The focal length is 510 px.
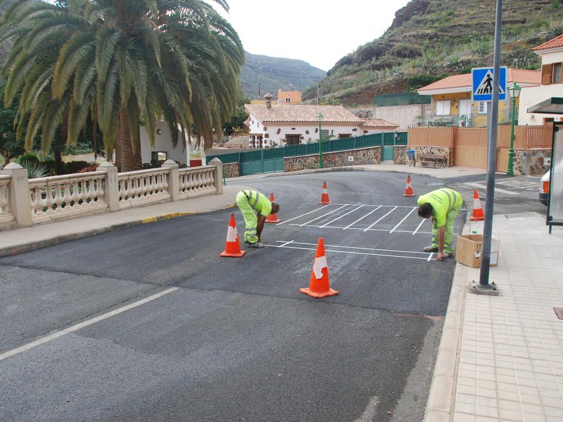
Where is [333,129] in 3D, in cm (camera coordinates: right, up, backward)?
(596, 929, -5837)

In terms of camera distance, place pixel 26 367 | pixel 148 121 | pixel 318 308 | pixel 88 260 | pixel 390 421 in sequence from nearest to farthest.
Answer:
pixel 390 421, pixel 26 367, pixel 318 308, pixel 88 260, pixel 148 121

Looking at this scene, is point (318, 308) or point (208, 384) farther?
point (318, 308)

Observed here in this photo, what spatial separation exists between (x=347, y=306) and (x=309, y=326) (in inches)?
37.3

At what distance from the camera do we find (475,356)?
524cm

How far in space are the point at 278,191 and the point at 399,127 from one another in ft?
139

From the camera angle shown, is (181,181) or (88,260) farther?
(181,181)

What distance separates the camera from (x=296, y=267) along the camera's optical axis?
353 inches

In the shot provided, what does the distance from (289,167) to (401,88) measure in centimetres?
3759

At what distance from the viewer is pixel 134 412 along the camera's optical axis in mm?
4243

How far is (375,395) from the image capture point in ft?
15.3

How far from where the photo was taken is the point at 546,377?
4781 mm

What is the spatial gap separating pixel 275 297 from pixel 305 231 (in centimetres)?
518

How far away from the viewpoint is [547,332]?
19.4ft

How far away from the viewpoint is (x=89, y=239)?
11464 millimetres

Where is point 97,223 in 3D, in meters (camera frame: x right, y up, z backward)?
(-4.64, -0.31, -12.76)

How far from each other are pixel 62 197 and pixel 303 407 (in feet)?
35.8

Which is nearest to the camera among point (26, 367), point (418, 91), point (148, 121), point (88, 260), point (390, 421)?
point (390, 421)

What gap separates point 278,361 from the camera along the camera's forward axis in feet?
17.4

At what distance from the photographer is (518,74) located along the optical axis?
139 ft

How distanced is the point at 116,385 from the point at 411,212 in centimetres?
1204

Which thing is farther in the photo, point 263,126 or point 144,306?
point 263,126

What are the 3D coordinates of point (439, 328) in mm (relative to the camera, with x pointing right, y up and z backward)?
(1937, -1436, -6263)
